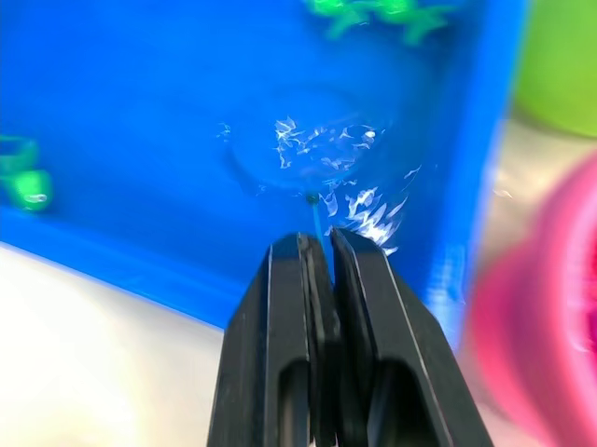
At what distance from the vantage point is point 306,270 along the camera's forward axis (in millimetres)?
71

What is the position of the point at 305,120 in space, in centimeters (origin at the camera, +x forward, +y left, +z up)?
(17.3, -0.3, 4.8)

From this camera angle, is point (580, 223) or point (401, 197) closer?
point (580, 223)

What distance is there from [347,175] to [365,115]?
3.2cm

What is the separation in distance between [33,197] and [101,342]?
0.079 meters

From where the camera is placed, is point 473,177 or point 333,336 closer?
point 333,336

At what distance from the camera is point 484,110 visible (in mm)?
113

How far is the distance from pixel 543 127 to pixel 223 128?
157mm

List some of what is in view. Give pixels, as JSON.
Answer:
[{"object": "net", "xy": [308, 162]}]

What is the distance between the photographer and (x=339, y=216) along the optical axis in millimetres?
155

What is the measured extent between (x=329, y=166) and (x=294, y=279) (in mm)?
103

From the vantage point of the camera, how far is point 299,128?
0.563 ft

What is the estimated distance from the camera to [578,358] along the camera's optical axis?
0.082m

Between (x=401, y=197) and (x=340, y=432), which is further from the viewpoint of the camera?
(x=401, y=197)

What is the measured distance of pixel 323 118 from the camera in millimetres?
171

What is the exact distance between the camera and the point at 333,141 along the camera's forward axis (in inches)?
6.57

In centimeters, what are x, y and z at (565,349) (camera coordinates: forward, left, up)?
(8.4, -6.2, -3.0)

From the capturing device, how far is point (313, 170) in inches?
6.42
